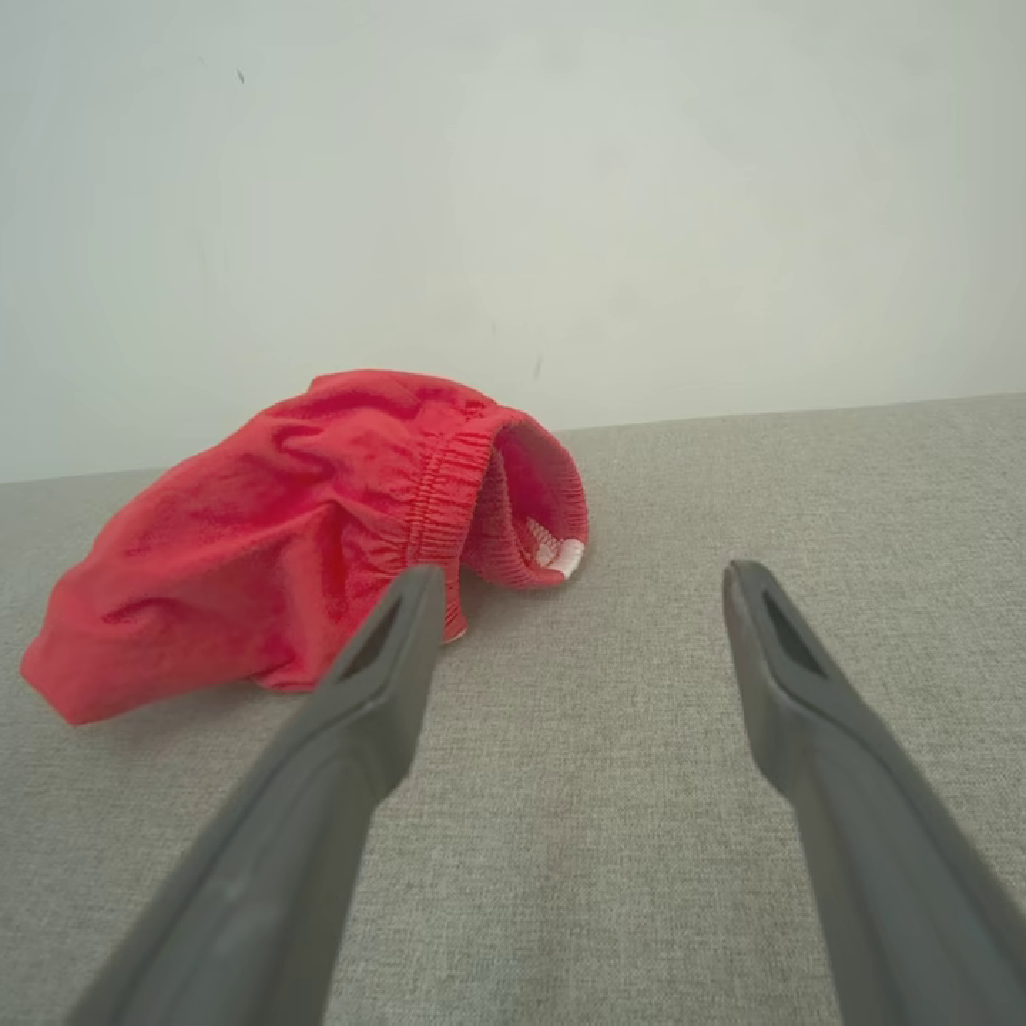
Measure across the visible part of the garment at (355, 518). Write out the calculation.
Physical size ≈ 18.5 cm
Endpoints: (42, 626), (561, 448)
Size in the image = sqrt((561 - 42)^2 + (626 - 448)^2) = 549 px
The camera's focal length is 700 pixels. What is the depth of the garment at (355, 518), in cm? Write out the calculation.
Distance from the camera = focal length * physical size / size in the image = 700 * 18.5 / 549 = 23.6 cm
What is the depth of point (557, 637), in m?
0.267
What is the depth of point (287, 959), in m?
0.062
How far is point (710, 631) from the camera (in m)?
0.261
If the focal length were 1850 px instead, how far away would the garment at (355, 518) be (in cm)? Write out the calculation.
Distance from the camera = focal length * physical size / size in the image = 1850 * 18.5 / 549 = 62.3 cm
